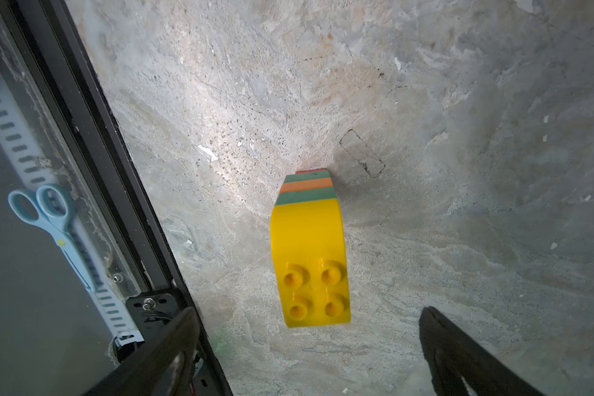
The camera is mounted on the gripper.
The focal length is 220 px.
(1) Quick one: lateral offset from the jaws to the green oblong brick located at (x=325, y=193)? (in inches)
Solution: right: 0.4
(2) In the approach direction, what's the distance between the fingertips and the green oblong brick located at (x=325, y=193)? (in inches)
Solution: 1.6
